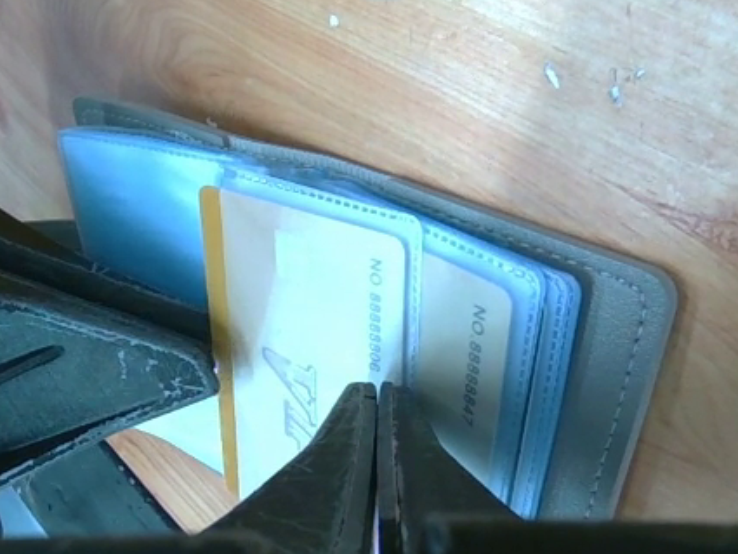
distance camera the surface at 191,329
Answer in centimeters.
Approx. 17.9cm.
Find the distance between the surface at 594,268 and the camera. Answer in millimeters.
Approx. 117mm.
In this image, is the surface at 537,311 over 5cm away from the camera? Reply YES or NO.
YES.
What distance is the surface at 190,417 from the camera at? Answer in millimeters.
Approx. 194mm.
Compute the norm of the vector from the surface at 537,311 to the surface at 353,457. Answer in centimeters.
Approx. 4.1cm.
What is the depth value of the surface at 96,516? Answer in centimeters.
Approx. 33.4cm.
